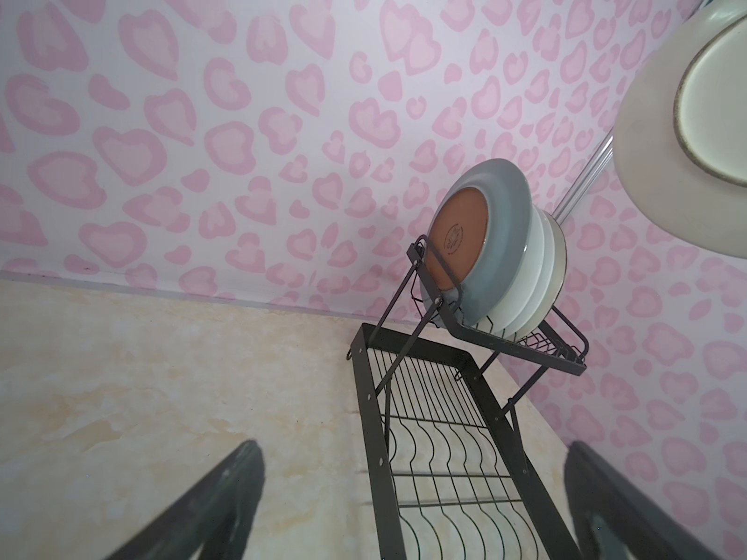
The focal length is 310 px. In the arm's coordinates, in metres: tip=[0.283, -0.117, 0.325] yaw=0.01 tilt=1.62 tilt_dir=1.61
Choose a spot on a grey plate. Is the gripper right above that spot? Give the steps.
Grey plate: at (495, 232)
Going straight down, the gripper lands: below the picture
Gap right in the picture ≈ 0.094 m
Gap up in the picture ≈ 0.279 m
Picture right, in the arm's axes = (cos(yaw), sin(yaw)) = (cos(0.01), sin(0.01)) = (1.000, 0.010)
Picture up, in the arm's axes = (-sin(yaw), cos(yaw)) = (-0.010, 1.000)
Move = gap right · picture right + gap up · picture up = 0.094 · (1.000, 0.010) + 0.279 · (-0.010, 1.000) = (0.091, 0.280) m
Target = tip + move = (0.283, -0.117) + (0.091, 0.280) = (0.374, 0.163) m
Distance to move = √(0.091² + 0.280²) = 0.294 m
Lined up (within 0.02 m)? 0.294 ≥ 0.02, so no
